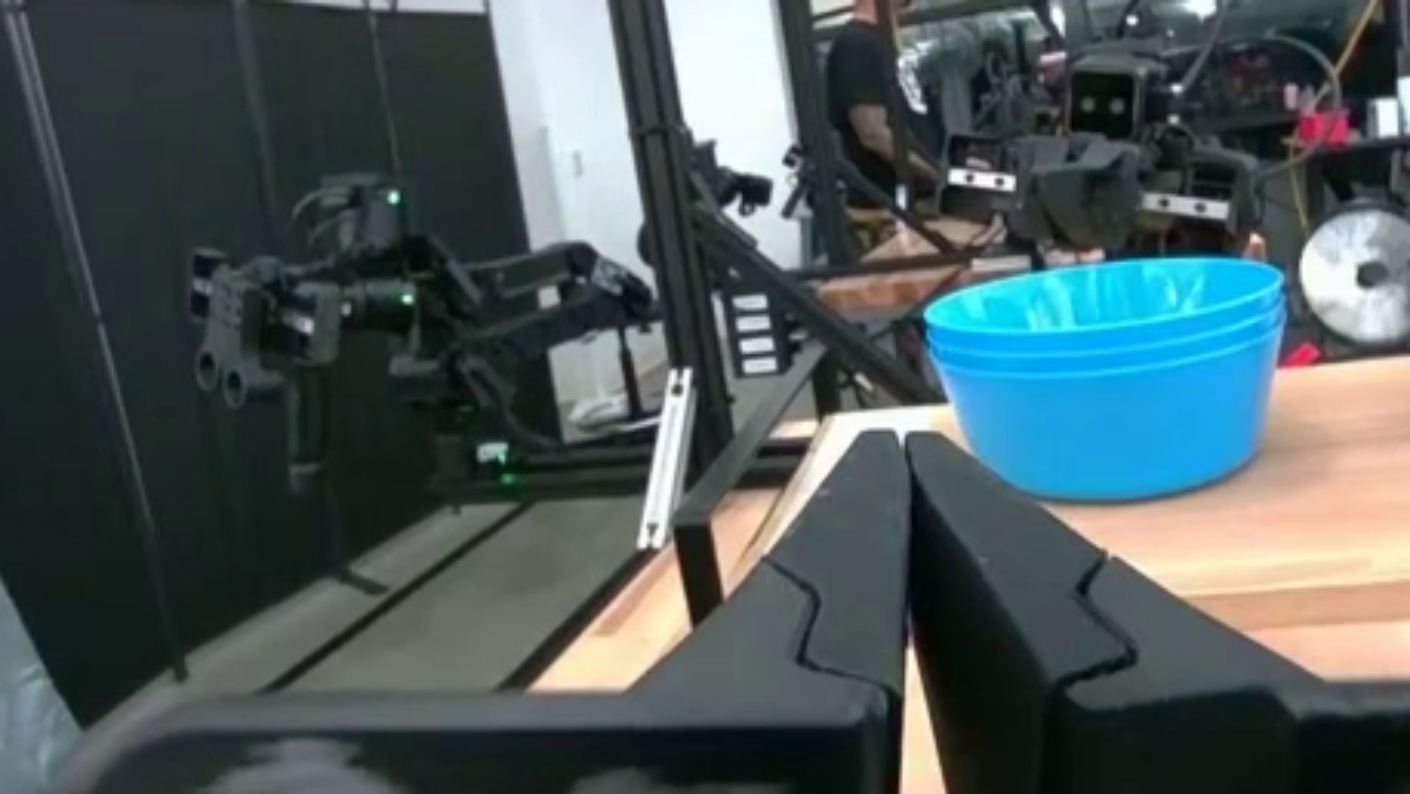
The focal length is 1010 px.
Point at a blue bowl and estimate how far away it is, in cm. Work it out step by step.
Pixel: (1134, 432)
Edges: (966, 438), (1266, 406)
Span in the image = sqrt((1266 - 966)^2 + (438 - 406)^2) = 302 px
Real span ≈ 9.6 cm
Depth = focal length * real span / span in the image = 1010 * 9.6 / 302 = 32.1 cm
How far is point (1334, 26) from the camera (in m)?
4.106
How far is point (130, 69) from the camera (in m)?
2.622
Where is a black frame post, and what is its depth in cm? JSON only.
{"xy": [669, 210], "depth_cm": 78.1}
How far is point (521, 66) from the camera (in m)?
3.771
